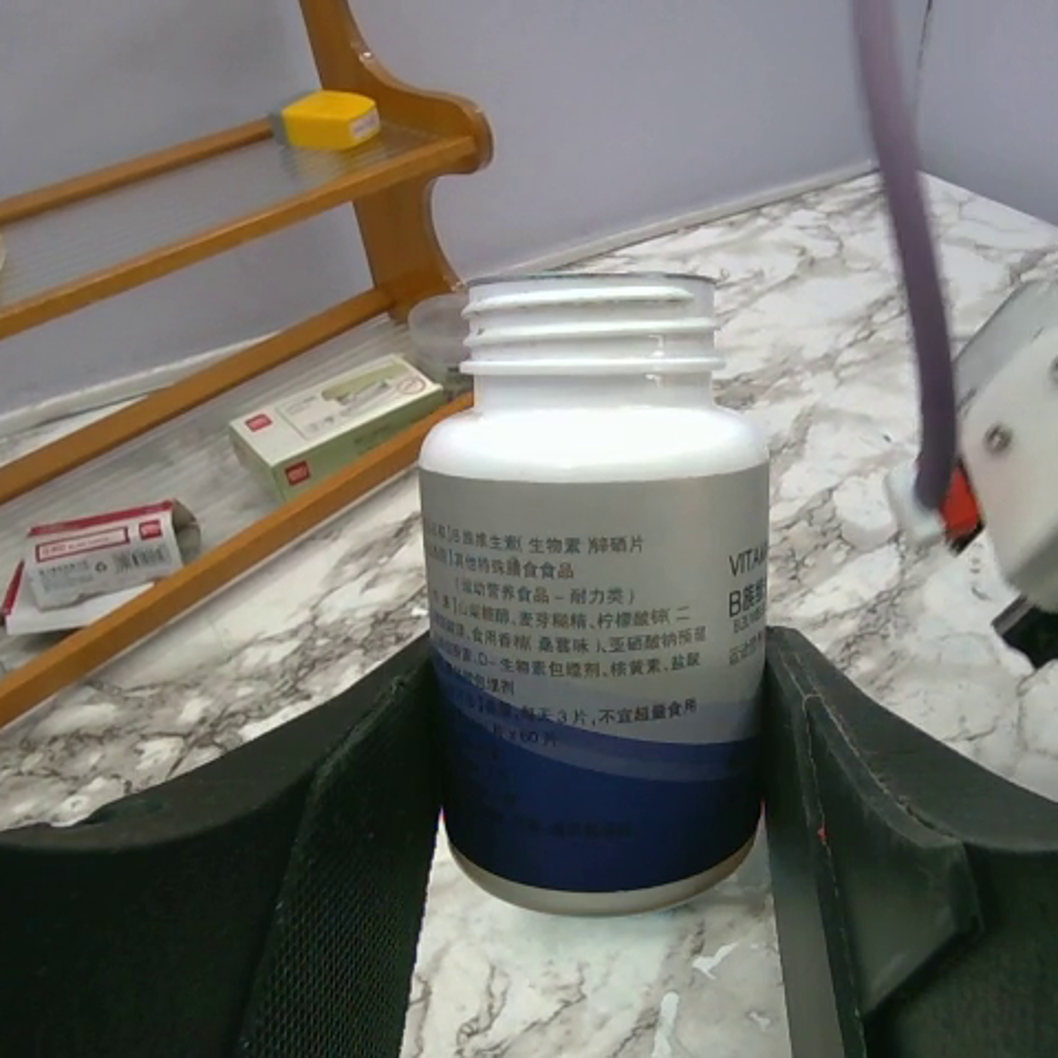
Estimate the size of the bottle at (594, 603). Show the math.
Real span ≈ 8.3 cm
Edges: (594, 276), (594, 913)
Apparent span = 913 - 276 = 637 px
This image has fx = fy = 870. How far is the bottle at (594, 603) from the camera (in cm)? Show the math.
Distance = focal length * real span / apparent span = 870 * 8.3 / 637 = 11.3 cm
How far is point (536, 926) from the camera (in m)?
0.322
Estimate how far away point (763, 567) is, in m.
0.123
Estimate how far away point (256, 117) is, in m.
0.553
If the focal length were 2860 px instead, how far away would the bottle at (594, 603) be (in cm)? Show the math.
Distance = focal length * real span / apparent span = 2860 * 8.3 / 637 = 37.3 cm
